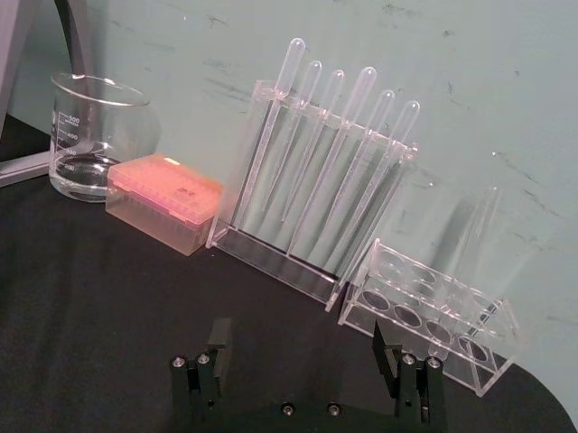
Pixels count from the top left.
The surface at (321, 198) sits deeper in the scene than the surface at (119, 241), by 2.2 inches.
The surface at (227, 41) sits 15.0 inches from the camera.
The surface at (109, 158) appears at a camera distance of 14.8 inches.
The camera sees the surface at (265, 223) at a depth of 17.5 inches.
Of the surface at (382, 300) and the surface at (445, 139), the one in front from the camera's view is the surface at (445, 139).
